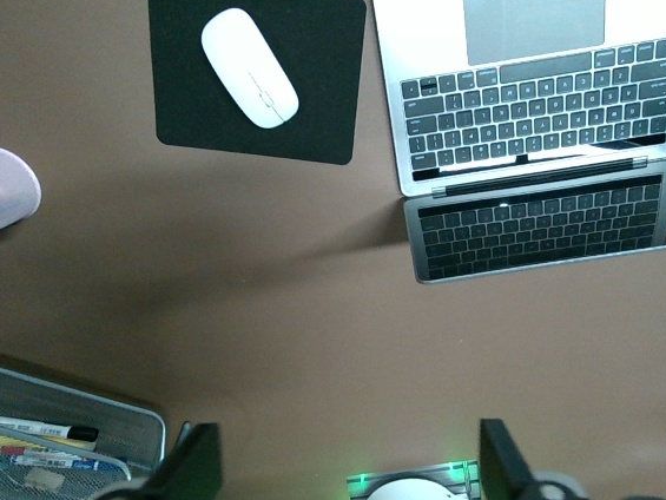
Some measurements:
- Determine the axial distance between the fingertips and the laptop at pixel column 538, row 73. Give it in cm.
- ~30.8 cm
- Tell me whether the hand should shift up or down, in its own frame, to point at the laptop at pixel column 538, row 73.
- up
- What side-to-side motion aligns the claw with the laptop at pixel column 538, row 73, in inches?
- 6.5 in to the right
